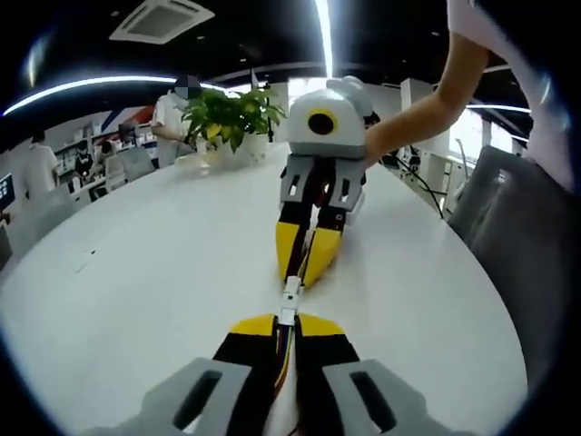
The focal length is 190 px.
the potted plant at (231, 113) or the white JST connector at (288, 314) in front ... The white JST connector.
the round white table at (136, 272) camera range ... 17.3 cm.
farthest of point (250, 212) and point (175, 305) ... Point (250, 212).
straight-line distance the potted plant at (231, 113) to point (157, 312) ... 59.0 cm.
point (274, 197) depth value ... 36.8 cm.
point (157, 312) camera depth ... 13.0 cm.
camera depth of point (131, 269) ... 17.8 cm.
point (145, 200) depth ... 42.7 cm.
